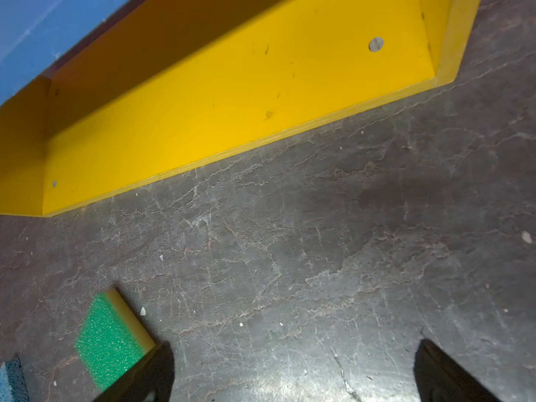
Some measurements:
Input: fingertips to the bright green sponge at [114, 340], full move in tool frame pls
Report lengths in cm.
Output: 17.8 centimeters to the left; 12.6 centimeters down; 10.7 centimeters forward
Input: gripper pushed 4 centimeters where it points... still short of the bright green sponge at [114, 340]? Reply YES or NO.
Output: YES
